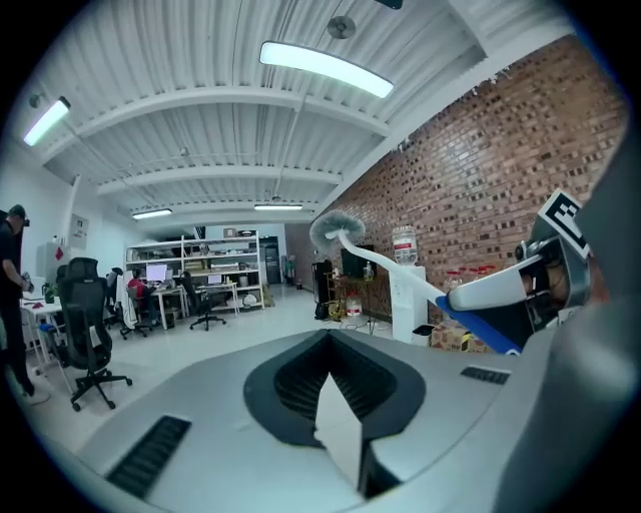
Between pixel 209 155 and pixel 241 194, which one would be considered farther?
pixel 241 194

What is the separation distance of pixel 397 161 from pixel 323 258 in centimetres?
313.3

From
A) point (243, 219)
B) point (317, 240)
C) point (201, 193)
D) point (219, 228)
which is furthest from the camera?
point (219, 228)

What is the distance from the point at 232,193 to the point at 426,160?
13.017ft

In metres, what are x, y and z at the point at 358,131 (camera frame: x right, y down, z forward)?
(0.538, -1.856, 1.978)

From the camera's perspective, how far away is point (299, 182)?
3.40 meters

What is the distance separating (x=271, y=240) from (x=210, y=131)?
16.081 feet

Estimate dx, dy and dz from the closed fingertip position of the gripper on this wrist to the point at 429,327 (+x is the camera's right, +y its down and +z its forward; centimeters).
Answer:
(111.0, 76.0, 120.3)

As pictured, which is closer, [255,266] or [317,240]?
[317,240]

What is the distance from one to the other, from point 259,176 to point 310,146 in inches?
43.77

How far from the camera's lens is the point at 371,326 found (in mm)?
2086

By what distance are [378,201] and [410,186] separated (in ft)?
1.99

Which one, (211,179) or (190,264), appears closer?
(211,179)

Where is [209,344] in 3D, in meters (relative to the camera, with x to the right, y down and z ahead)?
(-1.644, 1.358, 1.679)

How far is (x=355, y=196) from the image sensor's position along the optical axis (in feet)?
9.11

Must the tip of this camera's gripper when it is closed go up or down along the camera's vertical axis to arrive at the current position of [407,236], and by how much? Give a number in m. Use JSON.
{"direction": "up", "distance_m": 0.201}

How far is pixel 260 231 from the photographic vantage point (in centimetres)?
612.3

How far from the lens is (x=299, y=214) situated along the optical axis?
483.5cm

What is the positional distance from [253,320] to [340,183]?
3501 mm

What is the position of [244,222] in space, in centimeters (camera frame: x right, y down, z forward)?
(-240.6, -84.6, 429.6)

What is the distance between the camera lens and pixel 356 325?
7.253ft

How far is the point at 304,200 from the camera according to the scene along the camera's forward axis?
4485 millimetres

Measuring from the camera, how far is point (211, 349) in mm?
1556

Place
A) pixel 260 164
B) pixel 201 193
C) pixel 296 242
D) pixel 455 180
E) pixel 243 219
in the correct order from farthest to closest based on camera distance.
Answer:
pixel 296 242 > pixel 243 219 > pixel 201 193 > pixel 260 164 > pixel 455 180

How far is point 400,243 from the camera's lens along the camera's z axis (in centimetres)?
155.2

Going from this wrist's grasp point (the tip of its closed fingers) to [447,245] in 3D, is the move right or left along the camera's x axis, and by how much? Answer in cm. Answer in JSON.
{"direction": "right", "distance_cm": 127.4}

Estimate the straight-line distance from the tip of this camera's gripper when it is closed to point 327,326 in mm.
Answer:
2498
